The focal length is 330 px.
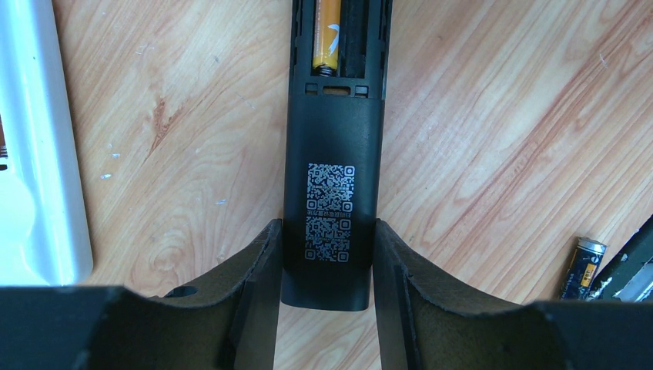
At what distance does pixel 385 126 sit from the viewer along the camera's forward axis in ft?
0.480

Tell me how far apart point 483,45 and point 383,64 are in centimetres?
4.7

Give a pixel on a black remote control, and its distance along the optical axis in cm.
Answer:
[333, 154], 13.2 cm

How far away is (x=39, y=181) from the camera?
133 millimetres

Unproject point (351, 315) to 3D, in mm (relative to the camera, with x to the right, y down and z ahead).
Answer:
(9, 61, 158)

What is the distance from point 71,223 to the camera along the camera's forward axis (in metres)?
0.142

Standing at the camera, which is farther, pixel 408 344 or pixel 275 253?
pixel 275 253

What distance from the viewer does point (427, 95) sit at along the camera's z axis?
5.68 inches

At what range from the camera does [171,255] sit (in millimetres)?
156

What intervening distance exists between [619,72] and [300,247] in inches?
6.13

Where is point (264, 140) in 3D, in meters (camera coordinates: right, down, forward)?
(-0.030, -0.021, 0.148)

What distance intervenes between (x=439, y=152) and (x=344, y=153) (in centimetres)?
4.5

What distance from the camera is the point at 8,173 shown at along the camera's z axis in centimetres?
13.0

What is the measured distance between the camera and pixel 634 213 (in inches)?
5.89

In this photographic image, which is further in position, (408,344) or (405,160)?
(405,160)

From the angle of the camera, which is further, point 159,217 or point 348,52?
point 159,217

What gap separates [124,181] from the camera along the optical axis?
15.2 cm

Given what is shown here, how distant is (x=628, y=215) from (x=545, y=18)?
9.6 cm
